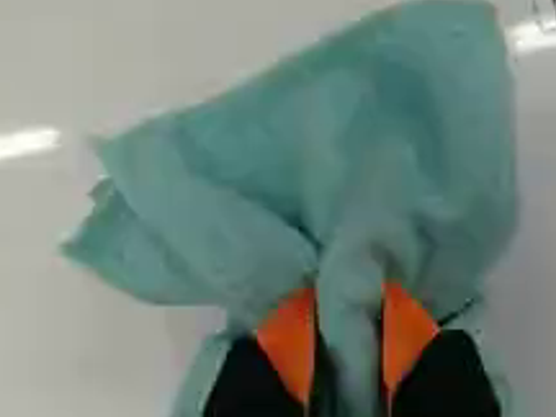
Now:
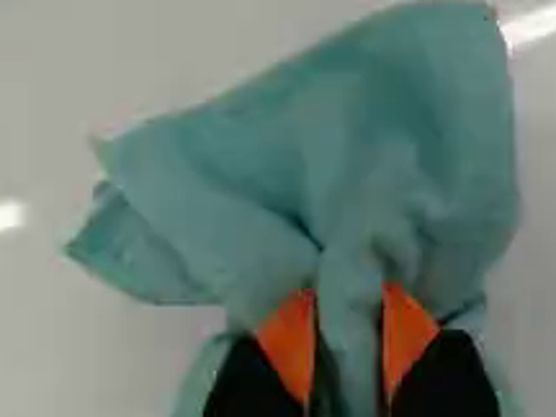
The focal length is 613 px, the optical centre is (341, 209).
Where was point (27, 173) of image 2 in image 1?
out of view
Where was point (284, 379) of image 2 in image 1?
on the gripper
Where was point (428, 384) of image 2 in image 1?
on the gripper
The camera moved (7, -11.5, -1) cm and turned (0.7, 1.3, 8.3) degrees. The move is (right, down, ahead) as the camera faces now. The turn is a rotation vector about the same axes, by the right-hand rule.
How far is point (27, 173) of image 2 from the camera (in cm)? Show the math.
In image 1: out of view, so can't triangulate
Estimated depth ~ 31.6 cm
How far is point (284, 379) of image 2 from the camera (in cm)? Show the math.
In image 1: it moves with the camera, so can't triangulate
Estimated depth ~ 12.4 cm
